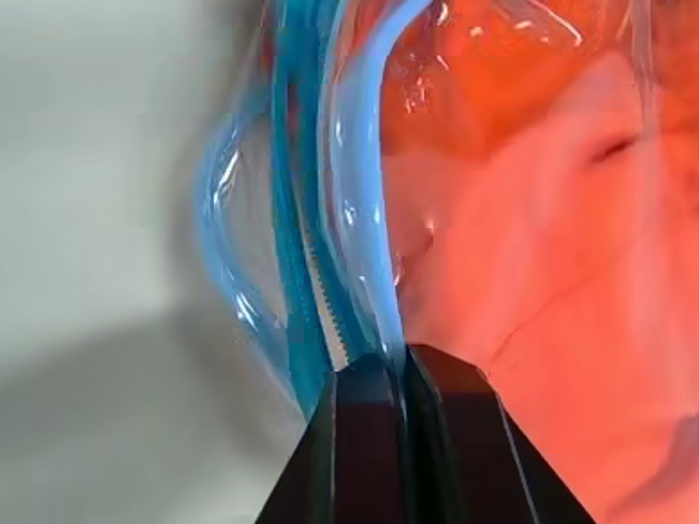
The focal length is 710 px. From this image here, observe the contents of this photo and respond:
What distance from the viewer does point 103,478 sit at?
0.352 ft

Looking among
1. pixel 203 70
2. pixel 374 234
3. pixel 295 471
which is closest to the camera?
pixel 295 471

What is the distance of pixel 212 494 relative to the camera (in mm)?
117

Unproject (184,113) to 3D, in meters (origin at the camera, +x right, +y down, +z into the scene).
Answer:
(-0.029, -0.026, 0.127)

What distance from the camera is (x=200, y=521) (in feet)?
0.377

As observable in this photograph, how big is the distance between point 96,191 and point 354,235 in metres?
0.046

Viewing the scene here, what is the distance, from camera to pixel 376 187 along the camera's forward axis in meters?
0.099

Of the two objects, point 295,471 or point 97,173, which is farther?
point 97,173

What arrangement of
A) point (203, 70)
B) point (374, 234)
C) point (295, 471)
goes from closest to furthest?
point (295, 471), point (374, 234), point (203, 70)

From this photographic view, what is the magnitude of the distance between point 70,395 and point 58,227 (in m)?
0.026

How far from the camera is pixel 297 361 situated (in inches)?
4.26

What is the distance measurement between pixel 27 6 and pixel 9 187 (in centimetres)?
3.0

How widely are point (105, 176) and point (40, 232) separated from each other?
0.014 meters

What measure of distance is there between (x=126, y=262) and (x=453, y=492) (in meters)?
0.072

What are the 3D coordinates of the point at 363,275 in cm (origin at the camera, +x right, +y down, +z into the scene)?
(0.2, 0.2, 9.4)

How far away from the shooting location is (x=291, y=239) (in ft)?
0.348

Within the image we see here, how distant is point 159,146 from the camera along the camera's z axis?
124mm

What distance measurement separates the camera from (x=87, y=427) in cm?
10.8

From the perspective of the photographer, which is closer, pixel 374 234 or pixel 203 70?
pixel 374 234

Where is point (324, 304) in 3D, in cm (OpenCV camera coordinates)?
(-0.4, 0.6, 9.9)

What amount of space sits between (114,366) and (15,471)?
2.1 cm

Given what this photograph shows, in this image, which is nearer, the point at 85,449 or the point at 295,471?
the point at 295,471

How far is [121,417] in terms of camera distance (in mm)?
111
